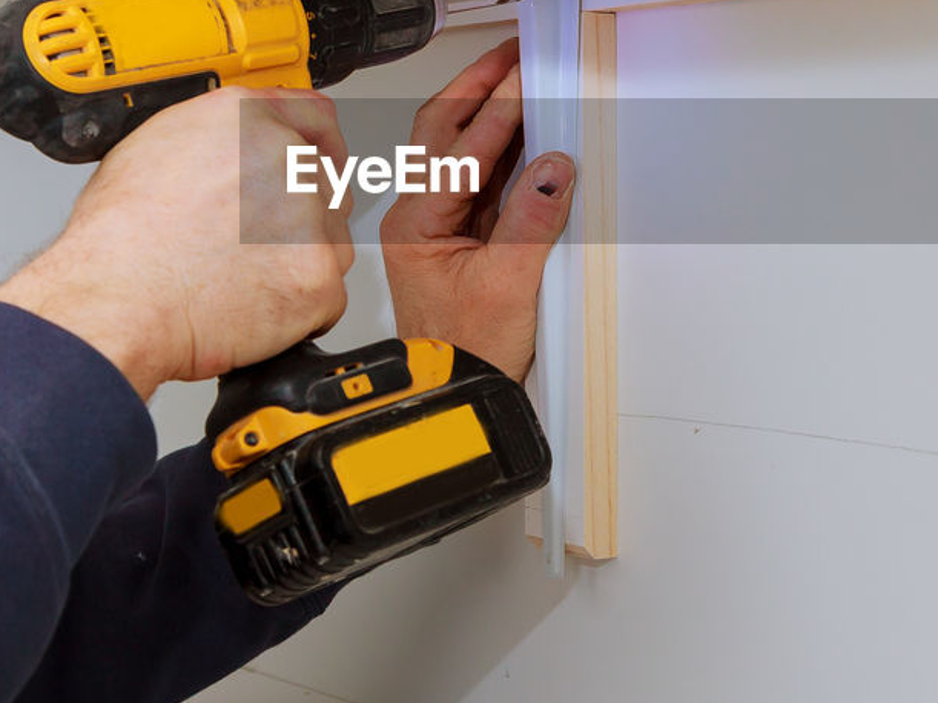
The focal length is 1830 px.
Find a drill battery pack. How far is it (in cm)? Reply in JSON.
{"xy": [364, 456], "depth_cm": 57.9}
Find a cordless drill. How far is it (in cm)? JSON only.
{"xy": [297, 404], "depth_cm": 59.2}
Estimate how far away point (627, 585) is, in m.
0.695
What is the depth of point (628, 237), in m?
0.696
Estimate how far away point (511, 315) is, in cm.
69.8
